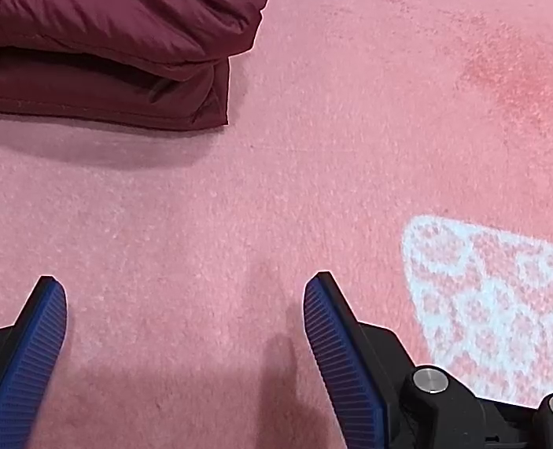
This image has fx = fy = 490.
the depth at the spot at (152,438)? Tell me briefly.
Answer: The estimated depth of the spot at (152,438) from the camera is 4.5 inches.
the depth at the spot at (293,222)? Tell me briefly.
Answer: The estimated depth of the spot at (293,222) from the camera is 6.4 inches.
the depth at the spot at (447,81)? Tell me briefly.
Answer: The estimated depth of the spot at (447,81) from the camera is 9.3 inches.
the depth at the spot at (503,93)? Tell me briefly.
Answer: The estimated depth of the spot at (503,93) from the camera is 9.5 inches.
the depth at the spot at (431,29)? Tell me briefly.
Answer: The estimated depth of the spot at (431,29) from the camera is 10.8 inches.
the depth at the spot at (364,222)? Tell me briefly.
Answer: The estimated depth of the spot at (364,222) from the camera is 6.6 inches.
